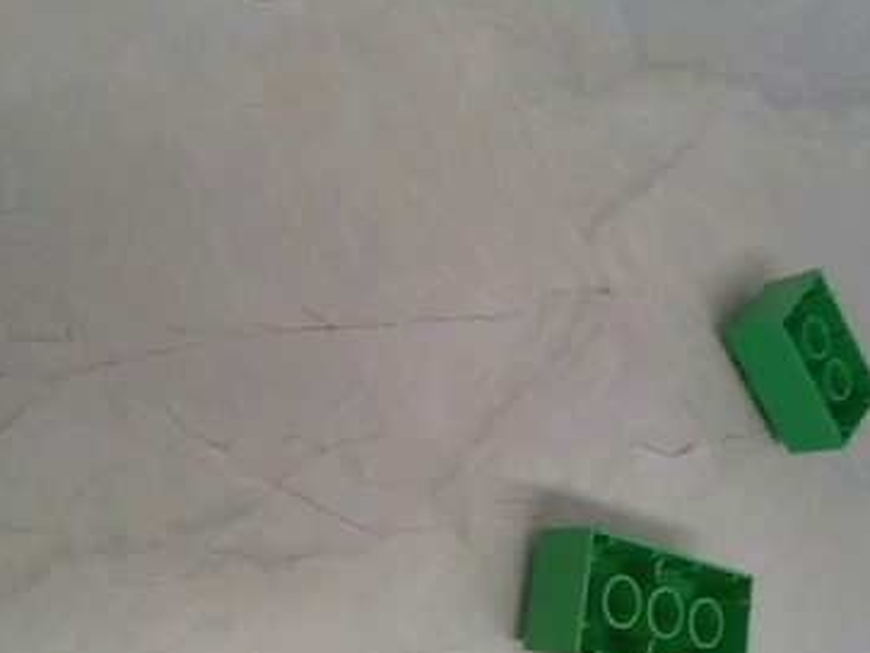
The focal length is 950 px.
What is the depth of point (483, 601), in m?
0.238
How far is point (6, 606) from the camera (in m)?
0.178
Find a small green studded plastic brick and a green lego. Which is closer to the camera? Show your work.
Small green studded plastic brick: at (794, 345), depth ≈ 29.0 cm
Green lego: at (622, 601), depth ≈ 24.0 cm
Compare the depths: 24.0 < 29.0
Closer: green lego
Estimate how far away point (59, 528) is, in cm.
18.5
